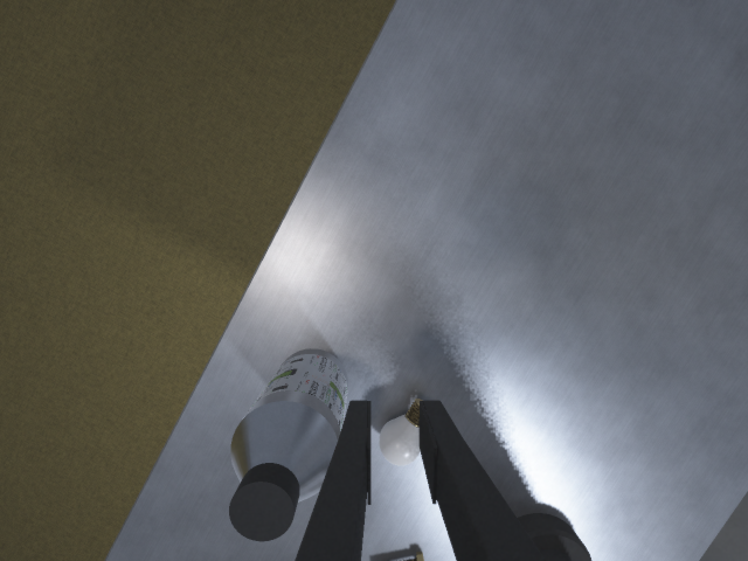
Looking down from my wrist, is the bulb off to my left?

No.

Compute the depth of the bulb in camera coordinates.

26.2 centimeters.

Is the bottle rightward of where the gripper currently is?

No.

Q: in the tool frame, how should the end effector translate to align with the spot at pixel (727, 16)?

28.4 centimeters right and 26.2 centimeters up.

